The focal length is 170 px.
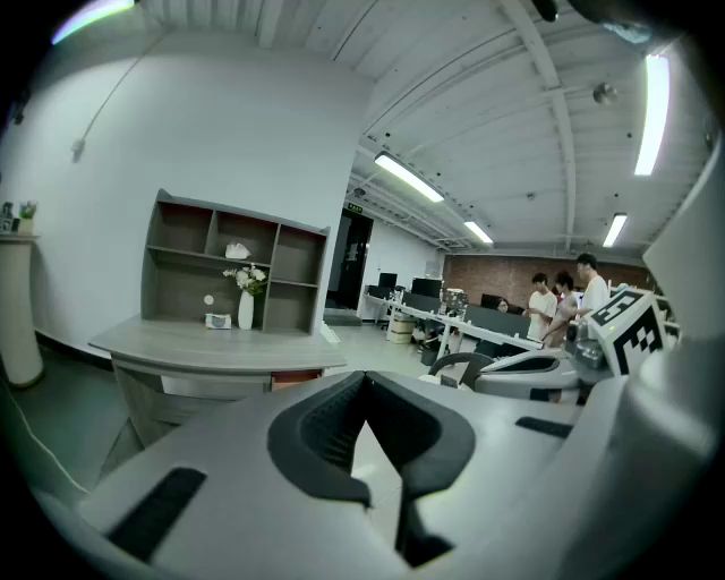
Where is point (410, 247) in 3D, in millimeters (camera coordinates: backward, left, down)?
(-4714, -1337, -1247)

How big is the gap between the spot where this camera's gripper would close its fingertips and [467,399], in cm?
6.4

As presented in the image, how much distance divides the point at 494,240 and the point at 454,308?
3348 mm

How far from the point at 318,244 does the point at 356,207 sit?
113.10 inches

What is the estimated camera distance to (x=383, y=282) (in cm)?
365.6

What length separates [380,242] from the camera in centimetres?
421.2

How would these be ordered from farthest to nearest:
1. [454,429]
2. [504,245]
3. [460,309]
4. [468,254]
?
[468,254] > [504,245] > [460,309] > [454,429]

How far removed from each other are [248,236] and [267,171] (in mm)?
372

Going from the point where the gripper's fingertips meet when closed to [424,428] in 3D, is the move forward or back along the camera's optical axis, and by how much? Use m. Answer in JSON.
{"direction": "back", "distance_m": 0.056}

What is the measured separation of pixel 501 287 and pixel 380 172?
4.25 m

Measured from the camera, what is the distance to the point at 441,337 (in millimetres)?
2795

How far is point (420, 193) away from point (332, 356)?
3.22m

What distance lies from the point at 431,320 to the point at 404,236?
8.868 ft

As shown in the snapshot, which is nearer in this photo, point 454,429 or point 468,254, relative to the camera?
point 454,429

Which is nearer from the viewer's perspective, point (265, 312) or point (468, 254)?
point (265, 312)

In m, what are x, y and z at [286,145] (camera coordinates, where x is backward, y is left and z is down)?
(-0.756, 0.446, -0.837)

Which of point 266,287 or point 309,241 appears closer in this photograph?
point 266,287

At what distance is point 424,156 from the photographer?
1909mm

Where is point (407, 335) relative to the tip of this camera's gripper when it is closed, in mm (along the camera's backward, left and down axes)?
(-3088, -832, 816)

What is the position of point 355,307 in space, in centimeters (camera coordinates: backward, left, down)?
(-408.7, 20.9, 39.8)

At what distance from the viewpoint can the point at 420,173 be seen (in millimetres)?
2309

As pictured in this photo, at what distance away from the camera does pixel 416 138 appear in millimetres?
1608

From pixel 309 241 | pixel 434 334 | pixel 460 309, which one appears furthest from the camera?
pixel 434 334

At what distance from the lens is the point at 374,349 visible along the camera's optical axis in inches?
105.71

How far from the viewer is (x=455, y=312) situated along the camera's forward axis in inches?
91.29

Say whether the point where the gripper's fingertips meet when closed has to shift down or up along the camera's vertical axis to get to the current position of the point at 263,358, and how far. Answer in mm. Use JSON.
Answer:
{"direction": "down", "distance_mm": 190}

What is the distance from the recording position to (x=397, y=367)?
2.19 m
